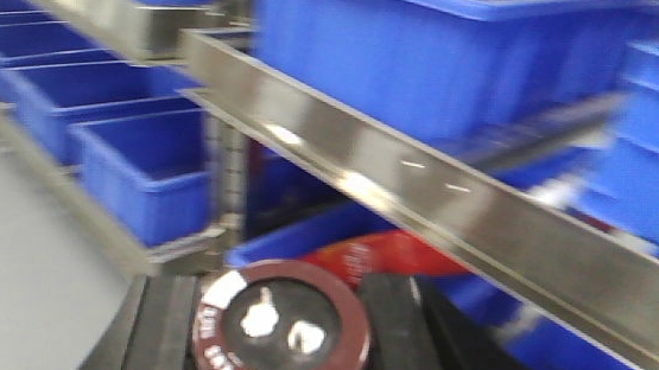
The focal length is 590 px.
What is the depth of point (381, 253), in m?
1.217
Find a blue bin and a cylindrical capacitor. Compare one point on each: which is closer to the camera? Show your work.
Blue bin: pixel (433, 23), depth ≈ 63.4 cm
Cylindrical capacitor: pixel (282, 350), depth ≈ 9.9 cm
Comparison: 9.9 < 63.4
Closer to the camera: cylindrical capacitor
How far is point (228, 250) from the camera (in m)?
1.224
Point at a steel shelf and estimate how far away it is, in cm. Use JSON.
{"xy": [433, 191], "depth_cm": 62.7}
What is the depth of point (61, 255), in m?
1.681
